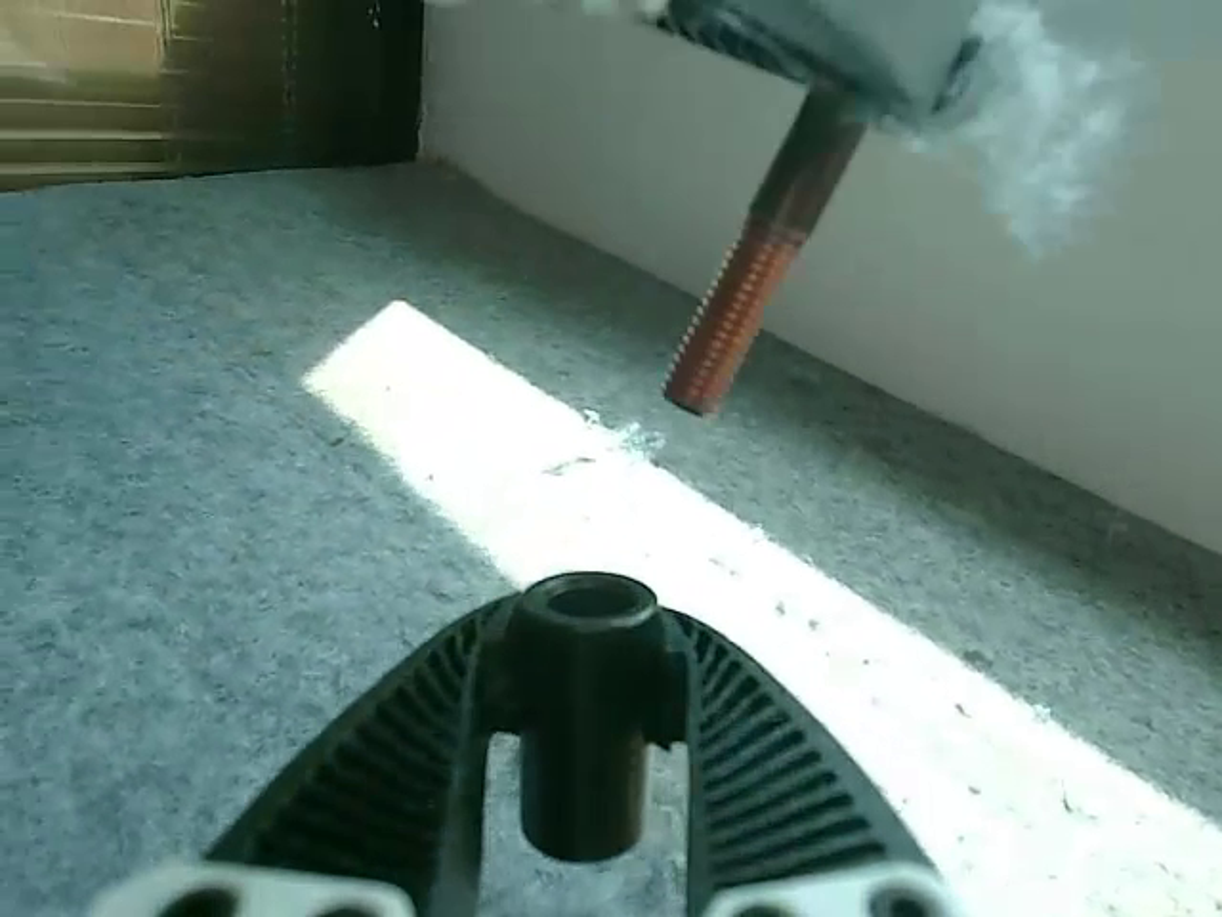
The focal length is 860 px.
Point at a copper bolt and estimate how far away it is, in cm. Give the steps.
Location: (816, 151)
Edges: (683, 408), (842, 101)
Size in pixels = sqrt((842 - 683)^2 + (408 - 101)^2) = 346 px
Physical size ≈ 4.7 cm
Depth = focal length * physical size / size in pixels = 860 * 4.7 / 346 = 11.7 cm
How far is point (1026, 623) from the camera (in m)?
0.35
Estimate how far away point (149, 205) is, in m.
0.56
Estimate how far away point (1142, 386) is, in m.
0.42
